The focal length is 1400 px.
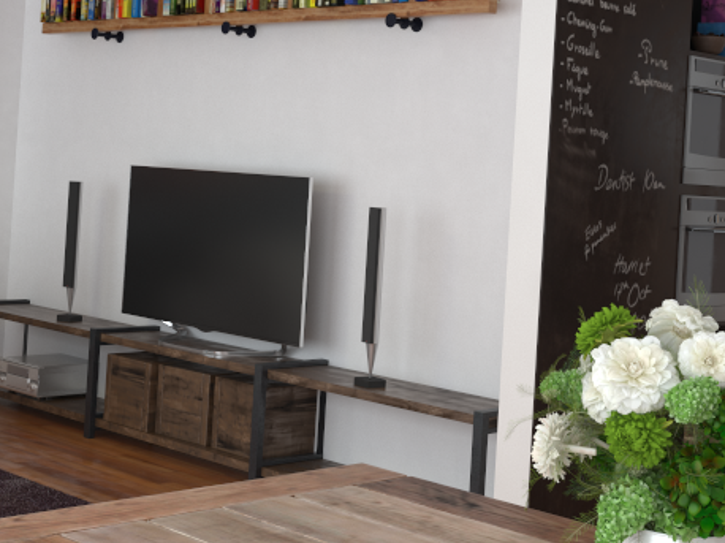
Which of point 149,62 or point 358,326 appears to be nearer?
point 358,326

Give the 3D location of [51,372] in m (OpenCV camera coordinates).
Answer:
(-1.52, 0.49, 6.89)

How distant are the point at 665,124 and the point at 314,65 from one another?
1.69 metres

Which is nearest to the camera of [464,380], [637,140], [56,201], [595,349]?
[595,349]

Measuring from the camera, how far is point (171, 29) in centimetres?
670

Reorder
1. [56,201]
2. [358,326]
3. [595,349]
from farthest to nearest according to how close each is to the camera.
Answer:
[56,201] > [358,326] > [595,349]

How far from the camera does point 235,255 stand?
20.0ft

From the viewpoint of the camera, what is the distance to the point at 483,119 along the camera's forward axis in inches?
212

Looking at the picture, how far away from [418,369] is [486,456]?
0.75m

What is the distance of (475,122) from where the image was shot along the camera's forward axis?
17.7 ft

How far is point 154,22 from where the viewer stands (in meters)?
6.55

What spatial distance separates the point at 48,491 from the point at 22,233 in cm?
253

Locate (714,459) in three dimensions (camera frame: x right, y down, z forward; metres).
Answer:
(0.41, 0.22, 1.69)

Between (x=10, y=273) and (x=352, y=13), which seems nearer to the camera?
(x=352, y=13)

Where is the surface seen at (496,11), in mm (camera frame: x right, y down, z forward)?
(499, -966, 5188)

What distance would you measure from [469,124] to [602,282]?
97 centimetres

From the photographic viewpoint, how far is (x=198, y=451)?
6.03 meters

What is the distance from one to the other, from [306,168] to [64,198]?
184 centimetres

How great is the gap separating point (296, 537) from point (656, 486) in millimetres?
702

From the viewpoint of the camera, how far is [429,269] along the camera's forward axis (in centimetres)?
558

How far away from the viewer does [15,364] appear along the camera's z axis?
6966mm

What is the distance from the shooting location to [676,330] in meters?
1.79

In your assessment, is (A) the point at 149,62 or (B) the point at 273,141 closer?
(B) the point at 273,141
